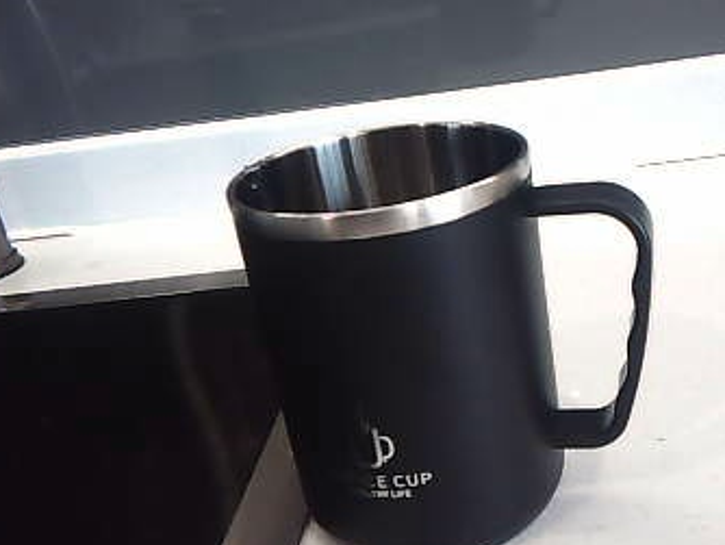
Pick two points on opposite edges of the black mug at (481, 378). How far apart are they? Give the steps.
Real size ≈ 12.8 cm
Edges: (417, 125), (520, 533)
Apparent size = sqrt((520 - 417)^2 + (533 - 125)^2) = 421 px
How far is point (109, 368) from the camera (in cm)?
50.3
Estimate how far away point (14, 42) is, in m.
0.595
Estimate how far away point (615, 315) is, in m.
0.419
